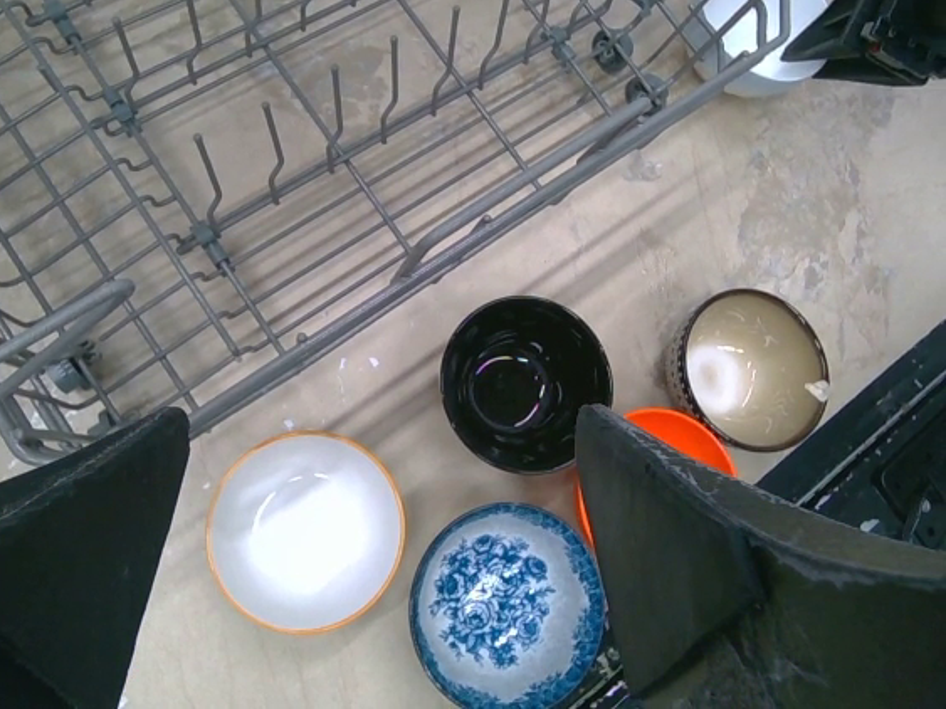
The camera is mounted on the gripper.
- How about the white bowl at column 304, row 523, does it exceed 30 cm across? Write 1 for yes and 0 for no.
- 0
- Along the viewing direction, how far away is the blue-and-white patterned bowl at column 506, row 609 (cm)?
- 42.5 cm
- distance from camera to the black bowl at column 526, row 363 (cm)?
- 45.6 cm
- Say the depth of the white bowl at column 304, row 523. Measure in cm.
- 41.2 cm
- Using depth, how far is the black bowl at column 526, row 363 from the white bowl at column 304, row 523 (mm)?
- 182 mm
